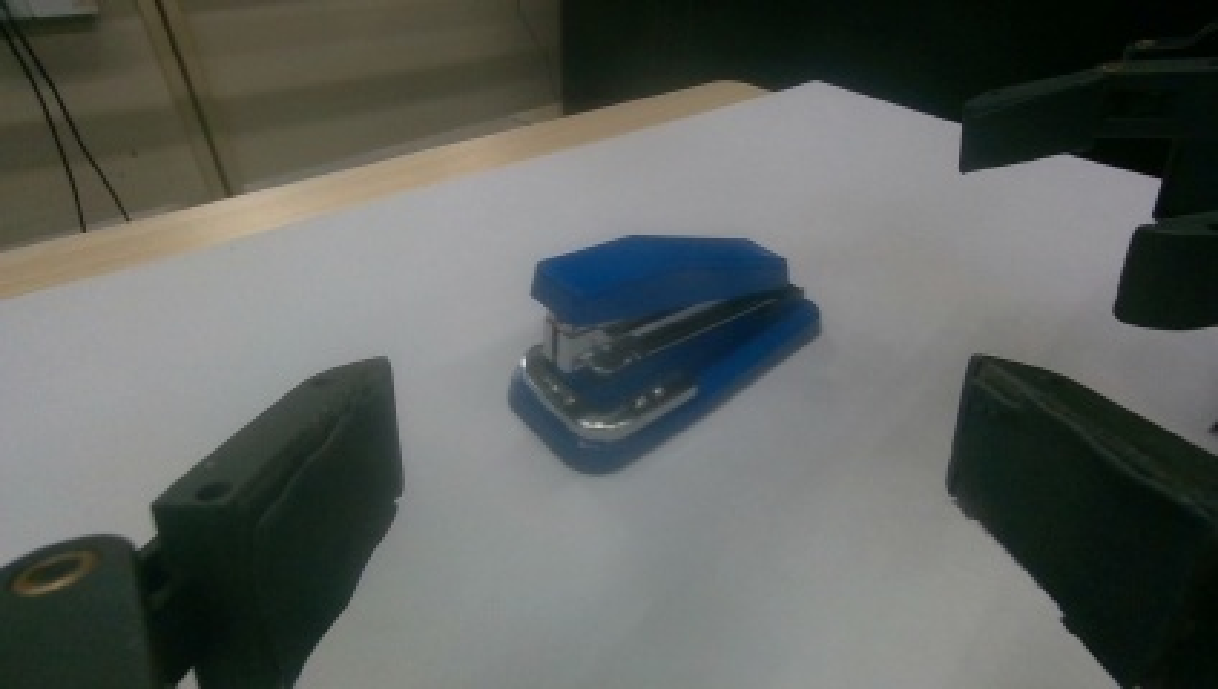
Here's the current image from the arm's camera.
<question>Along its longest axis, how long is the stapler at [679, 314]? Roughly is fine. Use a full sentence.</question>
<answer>The actual length of the stapler at [679, 314] is close to 114 mm.</answer>
